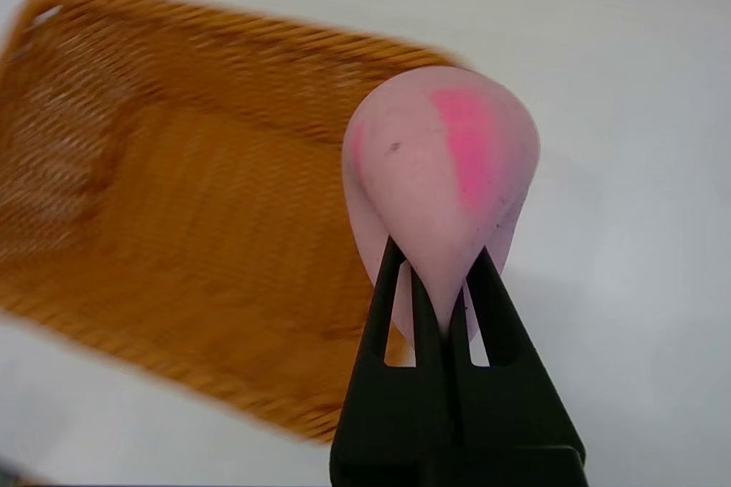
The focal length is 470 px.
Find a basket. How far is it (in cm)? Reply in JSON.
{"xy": [143, 221], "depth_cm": 33.4}
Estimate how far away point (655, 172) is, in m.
0.276
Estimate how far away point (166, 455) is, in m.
0.300
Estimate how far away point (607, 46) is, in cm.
29.7
